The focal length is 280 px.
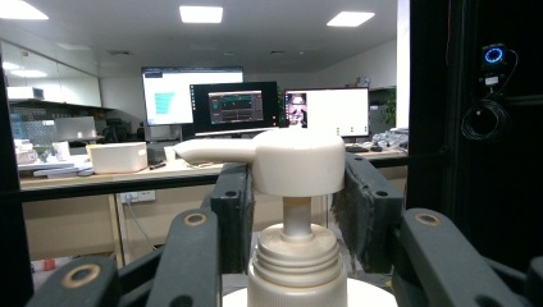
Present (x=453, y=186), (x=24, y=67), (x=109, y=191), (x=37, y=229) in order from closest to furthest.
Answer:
(x=109, y=191)
(x=453, y=186)
(x=37, y=229)
(x=24, y=67)

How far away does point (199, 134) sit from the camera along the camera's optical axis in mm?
1840

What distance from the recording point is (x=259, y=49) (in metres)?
5.367

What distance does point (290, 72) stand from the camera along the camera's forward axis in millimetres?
6462

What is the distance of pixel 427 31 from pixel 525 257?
102.8cm

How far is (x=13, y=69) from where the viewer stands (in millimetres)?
4468

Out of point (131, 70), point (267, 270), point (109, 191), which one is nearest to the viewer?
point (267, 270)

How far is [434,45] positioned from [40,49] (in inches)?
238.36

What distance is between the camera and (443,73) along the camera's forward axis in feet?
4.084

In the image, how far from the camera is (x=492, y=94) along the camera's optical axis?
3.660ft

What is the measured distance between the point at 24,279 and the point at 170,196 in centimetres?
67.2

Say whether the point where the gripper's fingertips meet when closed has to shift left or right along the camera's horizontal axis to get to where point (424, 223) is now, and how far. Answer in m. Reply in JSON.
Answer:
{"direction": "right", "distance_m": 0.030}

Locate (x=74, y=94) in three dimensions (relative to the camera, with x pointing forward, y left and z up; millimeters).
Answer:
(5373, 3830, 1172)

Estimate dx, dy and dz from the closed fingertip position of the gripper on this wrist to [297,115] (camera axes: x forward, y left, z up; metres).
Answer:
(1.751, -0.166, 0.264)

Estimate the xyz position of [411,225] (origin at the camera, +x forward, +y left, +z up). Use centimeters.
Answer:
(7.1, -3.6, -1.8)

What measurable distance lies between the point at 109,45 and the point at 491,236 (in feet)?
18.852

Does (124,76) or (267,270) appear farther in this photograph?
(124,76)

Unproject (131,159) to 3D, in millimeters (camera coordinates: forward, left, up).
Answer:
(1442, 730, -27)

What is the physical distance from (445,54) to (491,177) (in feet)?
1.885

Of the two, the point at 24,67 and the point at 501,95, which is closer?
the point at 501,95

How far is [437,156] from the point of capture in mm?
1268

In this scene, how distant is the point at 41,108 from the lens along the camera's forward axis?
15.064 ft

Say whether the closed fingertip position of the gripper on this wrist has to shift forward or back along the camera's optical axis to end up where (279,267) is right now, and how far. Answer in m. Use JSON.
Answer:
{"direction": "back", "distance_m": 0.029}

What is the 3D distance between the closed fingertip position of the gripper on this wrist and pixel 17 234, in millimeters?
1206

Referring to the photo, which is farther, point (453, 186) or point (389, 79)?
point (389, 79)

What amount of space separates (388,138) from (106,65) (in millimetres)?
5557

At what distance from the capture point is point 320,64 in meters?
6.193
